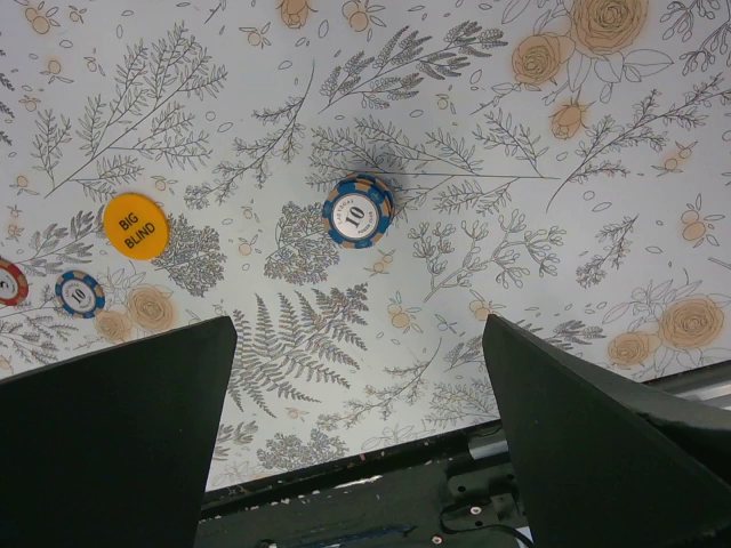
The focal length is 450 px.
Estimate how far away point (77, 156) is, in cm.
31.0
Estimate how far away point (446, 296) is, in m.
0.313
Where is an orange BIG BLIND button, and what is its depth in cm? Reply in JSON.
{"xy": [136, 226], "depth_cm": 32.1}
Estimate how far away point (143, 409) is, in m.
0.100
